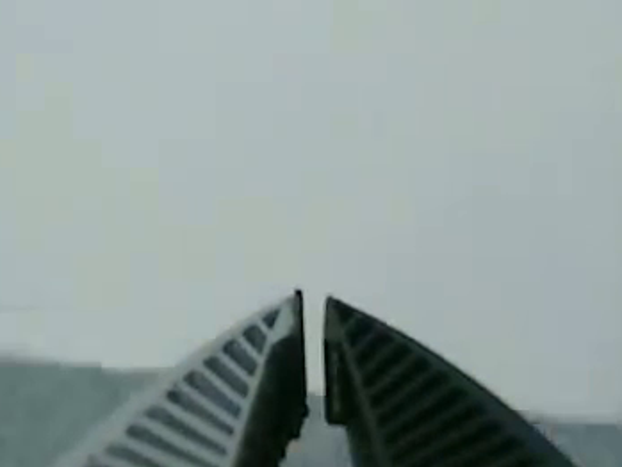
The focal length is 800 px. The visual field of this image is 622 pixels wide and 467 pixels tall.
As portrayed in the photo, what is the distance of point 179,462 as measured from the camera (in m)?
0.090

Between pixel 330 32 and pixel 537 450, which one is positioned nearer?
pixel 537 450

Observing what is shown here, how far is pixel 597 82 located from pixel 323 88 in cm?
16.2

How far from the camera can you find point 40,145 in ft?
1.609

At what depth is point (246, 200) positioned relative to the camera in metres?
0.497

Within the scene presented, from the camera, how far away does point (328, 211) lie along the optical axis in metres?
0.497

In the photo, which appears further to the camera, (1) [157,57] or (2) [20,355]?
(2) [20,355]

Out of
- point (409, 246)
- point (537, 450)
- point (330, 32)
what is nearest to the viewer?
point (537, 450)

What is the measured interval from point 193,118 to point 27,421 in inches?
7.25

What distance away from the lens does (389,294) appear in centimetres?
51.7

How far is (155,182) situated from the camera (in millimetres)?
496

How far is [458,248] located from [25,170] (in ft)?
0.875

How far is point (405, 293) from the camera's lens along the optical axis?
51.6 cm

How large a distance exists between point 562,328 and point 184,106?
279mm

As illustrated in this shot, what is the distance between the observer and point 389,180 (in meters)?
0.487

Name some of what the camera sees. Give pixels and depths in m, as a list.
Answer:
- pale wall (353, 6): 0.448 m

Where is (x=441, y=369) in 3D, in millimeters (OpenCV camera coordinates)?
(16, 17, 102)

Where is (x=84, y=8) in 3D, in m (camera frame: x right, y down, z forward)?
(-0.127, -0.127, 0.458)
